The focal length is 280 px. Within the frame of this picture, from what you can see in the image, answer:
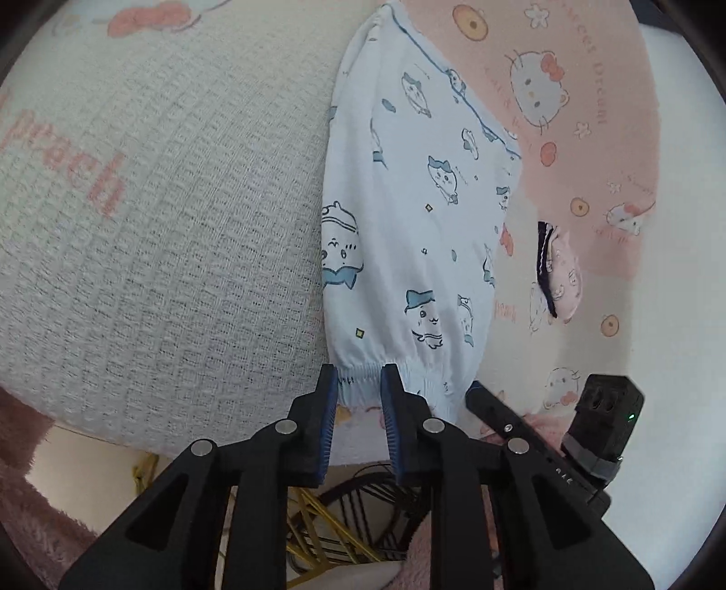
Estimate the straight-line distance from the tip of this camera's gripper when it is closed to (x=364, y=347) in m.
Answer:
0.014

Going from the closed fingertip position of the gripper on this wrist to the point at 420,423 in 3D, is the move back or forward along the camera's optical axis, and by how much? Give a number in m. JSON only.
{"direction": "back", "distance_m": 0.051}

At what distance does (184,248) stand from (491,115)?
37.9 cm

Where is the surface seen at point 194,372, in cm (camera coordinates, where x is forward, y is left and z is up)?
(9.7, 6.7, -3.0)

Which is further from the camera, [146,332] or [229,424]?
[229,424]

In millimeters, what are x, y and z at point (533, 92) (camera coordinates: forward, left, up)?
(321, -319, 377)

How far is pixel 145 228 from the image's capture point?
81 millimetres

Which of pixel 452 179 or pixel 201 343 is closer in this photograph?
pixel 201 343

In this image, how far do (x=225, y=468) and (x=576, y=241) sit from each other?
85.5 centimetres

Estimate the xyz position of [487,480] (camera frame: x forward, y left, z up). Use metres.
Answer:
(0.062, -0.037, -0.052)

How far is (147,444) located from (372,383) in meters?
0.113

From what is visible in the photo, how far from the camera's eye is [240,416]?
111mm

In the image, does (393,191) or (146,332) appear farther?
(393,191)

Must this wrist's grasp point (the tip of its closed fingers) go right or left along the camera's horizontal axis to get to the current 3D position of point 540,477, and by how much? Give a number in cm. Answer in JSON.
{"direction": "right", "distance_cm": 4.9}

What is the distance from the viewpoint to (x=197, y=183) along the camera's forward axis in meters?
0.093

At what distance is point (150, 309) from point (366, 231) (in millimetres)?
105

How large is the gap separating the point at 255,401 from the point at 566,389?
0.709 meters

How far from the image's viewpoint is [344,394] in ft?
0.442

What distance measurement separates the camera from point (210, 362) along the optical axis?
102 mm

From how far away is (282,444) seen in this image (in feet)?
0.227

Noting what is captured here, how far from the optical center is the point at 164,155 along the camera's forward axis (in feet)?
0.267

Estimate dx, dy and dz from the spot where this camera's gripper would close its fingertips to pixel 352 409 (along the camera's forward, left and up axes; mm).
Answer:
(20, 3, -27)

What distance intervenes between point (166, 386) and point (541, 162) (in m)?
0.665

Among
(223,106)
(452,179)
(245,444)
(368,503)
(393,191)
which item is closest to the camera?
(245,444)

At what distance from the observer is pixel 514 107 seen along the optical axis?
34.0 centimetres

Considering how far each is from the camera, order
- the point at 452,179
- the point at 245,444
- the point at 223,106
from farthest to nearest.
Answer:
1. the point at 452,179
2. the point at 223,106
3. the point at 245,444

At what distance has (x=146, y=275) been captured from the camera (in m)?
0.083
